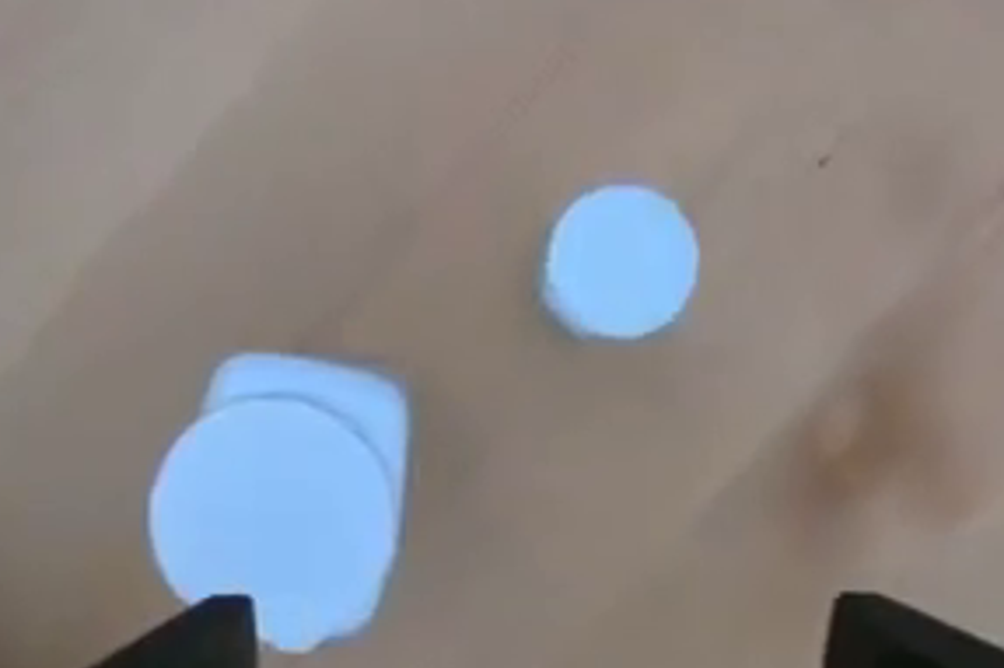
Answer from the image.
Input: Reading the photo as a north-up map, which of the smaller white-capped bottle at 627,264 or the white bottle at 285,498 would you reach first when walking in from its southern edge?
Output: the white bottle
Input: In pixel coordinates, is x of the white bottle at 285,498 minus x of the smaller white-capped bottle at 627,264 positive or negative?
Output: negative
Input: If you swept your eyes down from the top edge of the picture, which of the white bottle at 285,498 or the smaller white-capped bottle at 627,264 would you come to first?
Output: the smaller white-capped bottle
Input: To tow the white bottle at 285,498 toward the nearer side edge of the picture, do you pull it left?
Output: yes
